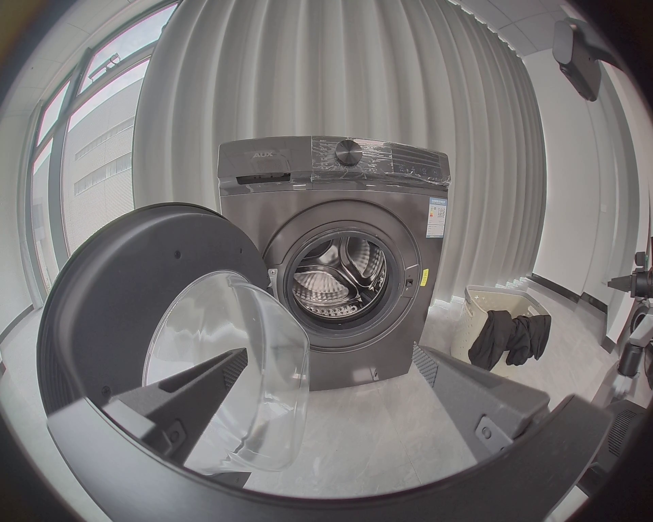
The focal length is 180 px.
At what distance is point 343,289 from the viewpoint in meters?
0.793

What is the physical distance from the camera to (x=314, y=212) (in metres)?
0.390

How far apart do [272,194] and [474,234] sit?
4.401 ft

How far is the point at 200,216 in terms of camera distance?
16.8 cm

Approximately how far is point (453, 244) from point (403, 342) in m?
0.825

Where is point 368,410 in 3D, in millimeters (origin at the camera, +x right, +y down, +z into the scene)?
(152, 545, 514)

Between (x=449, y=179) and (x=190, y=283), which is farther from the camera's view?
(x=449, y=179)

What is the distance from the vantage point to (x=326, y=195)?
377 mm

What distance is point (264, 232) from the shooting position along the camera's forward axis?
15.31 inches

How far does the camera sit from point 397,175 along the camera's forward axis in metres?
0.369

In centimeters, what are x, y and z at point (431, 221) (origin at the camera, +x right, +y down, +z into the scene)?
(28.1, -10.7, 42.6)

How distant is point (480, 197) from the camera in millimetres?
929

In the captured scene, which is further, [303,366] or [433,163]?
[433,163]

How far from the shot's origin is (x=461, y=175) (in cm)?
86.6

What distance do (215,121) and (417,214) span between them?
2.843 feet

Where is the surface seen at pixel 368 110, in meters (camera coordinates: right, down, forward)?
(0.206, -0.747, 0.694)

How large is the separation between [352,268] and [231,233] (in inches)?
23.19

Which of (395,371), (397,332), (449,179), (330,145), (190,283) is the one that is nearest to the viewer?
(190,283)

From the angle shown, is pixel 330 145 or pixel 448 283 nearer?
pixel 330 145

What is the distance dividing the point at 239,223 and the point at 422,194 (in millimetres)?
450

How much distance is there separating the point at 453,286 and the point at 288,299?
1.182m

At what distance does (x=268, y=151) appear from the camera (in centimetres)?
32.9

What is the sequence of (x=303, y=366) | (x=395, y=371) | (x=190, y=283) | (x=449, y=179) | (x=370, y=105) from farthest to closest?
(x=370, y=105) > (x=395, y=371) > (x=449, y=179) > (x=303, y=366) > (x=190, y=283)
